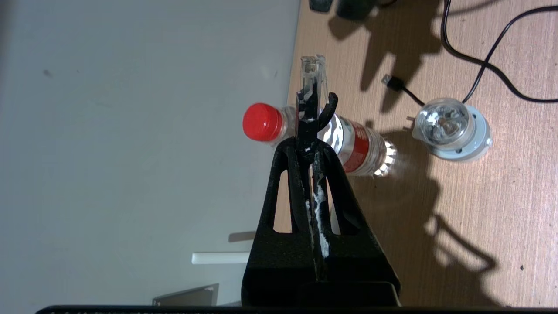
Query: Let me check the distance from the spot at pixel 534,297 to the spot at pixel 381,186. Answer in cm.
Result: about 18.8 cm
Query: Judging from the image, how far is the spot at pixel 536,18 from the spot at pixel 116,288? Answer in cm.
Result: about 54.3 cm
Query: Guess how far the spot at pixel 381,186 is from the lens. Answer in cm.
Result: about 39.5 cm
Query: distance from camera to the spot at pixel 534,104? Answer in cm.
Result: about 28.8 cm
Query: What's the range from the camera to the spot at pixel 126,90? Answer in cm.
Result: about 31.8 cm
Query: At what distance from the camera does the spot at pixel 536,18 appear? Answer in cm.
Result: about 29.6 cm
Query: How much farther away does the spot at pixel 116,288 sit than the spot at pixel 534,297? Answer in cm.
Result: about 5.2 cm
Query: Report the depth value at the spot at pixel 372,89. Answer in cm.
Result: about 42.2 cm
